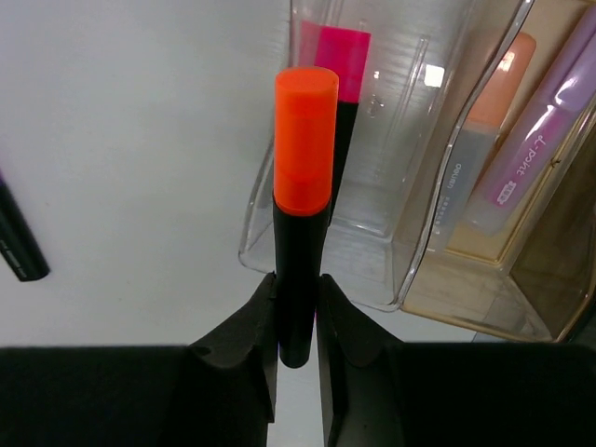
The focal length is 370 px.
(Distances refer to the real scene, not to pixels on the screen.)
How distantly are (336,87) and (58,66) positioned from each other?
210mm

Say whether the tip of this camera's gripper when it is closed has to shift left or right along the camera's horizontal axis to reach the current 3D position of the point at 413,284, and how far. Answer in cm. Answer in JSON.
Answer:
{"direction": "right", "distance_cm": 6.0}

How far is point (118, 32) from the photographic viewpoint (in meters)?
0.201

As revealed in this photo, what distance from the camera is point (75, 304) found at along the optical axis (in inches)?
11.48

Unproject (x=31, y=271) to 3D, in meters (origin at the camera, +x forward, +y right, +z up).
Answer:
(0.269, -0.203, -0.032)

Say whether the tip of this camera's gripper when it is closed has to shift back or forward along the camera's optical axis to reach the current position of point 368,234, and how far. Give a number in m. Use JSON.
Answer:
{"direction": "forward", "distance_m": 0.081}

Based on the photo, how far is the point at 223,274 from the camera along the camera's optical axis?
26.0 centimetres

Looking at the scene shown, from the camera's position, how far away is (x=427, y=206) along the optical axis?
16.4cm

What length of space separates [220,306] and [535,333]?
0.657ft

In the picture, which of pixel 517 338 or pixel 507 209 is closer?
pixel 517 338

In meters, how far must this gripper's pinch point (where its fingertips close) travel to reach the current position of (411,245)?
0.080

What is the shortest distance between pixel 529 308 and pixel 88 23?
0.937 feet

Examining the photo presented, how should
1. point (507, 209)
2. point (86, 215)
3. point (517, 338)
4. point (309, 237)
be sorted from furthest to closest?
point (86, 215), point (507, 209), point (517, 338), point (309, 237)

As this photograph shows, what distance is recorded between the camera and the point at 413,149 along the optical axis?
8.07 inches

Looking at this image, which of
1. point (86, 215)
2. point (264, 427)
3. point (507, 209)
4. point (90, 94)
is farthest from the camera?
point (86, 215)

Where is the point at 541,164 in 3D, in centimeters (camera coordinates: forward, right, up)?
(18.6, 12.1, 3.3)

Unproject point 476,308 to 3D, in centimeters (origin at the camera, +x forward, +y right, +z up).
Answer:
(18.8, 8.9, -4.2)

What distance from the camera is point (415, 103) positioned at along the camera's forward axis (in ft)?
0.641

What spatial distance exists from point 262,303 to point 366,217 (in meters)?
0.131

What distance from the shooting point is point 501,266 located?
22.6 centimetres

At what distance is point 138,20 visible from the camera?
19.7 centimetres

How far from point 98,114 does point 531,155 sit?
0.808ft

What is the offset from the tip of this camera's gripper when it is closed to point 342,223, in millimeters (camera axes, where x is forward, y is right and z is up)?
(81, 26, 24)

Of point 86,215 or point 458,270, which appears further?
point 86,215

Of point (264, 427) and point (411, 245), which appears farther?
point (411, 245)

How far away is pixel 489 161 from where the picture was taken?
0.198m

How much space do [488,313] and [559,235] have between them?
56 mm
